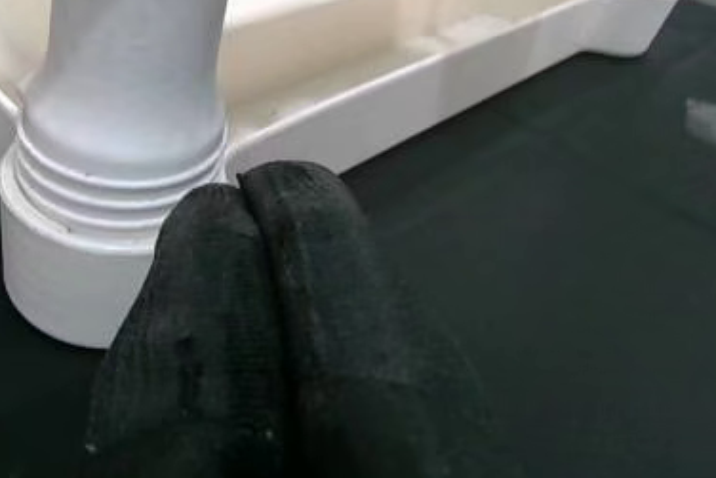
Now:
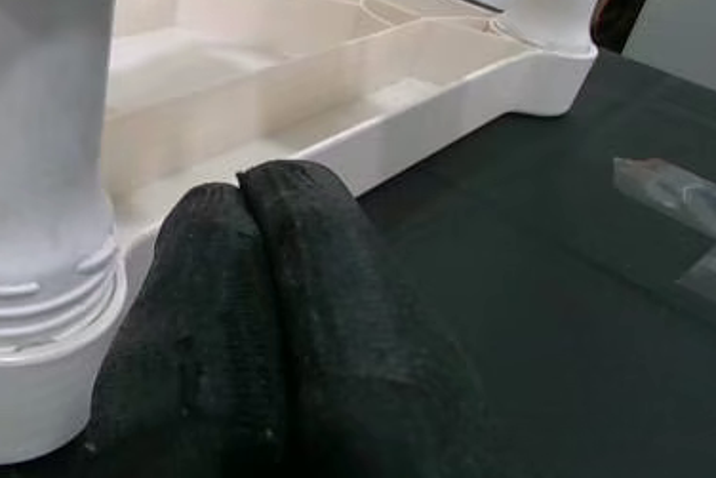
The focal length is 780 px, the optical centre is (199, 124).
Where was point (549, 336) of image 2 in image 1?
[619, 271]
